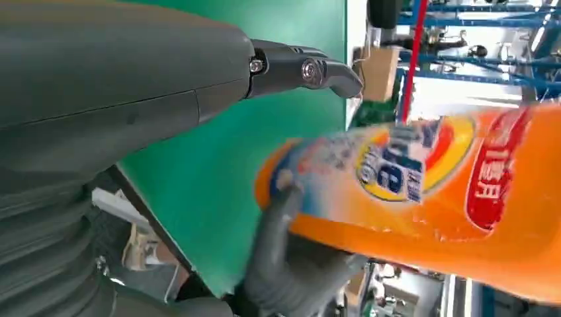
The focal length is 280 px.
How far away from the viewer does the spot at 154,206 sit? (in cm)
36.9 cm
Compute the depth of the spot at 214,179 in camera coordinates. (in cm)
47.3 cm
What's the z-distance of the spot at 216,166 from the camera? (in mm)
472 mm
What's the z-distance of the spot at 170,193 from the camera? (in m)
0.390 m
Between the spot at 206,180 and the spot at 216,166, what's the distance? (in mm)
32 mm
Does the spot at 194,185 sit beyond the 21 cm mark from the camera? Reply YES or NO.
YES
